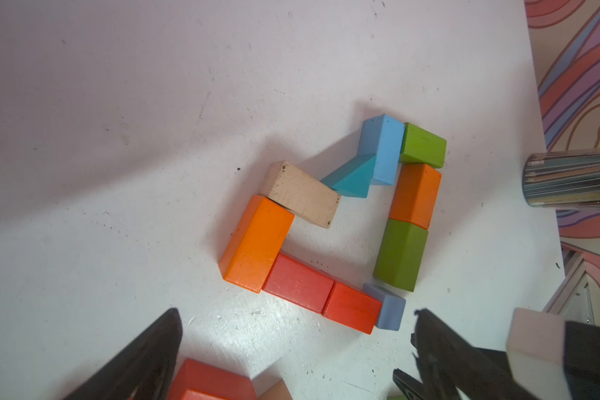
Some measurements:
Relative to my fingers, the orange brick seen at (415, 195) is on my right.
Counting only the direction the gripper points, the orange brick seen at (415, 195) is ahead of the jaw tips by 14.6 centimeters.
